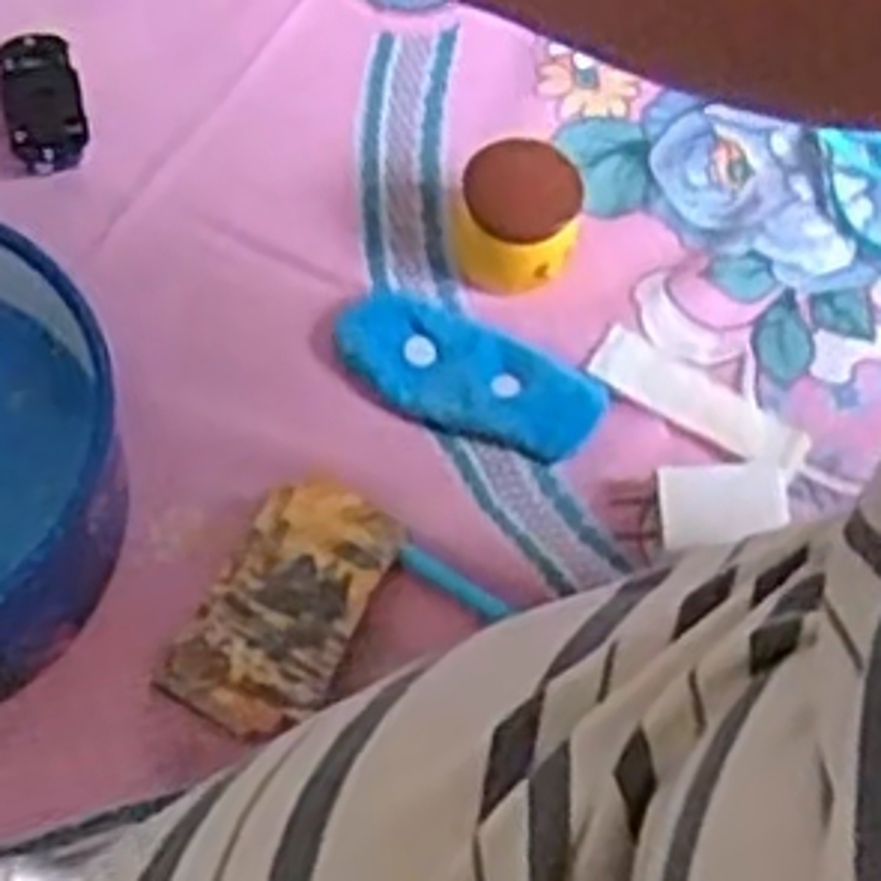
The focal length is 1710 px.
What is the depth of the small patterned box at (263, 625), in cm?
59.4
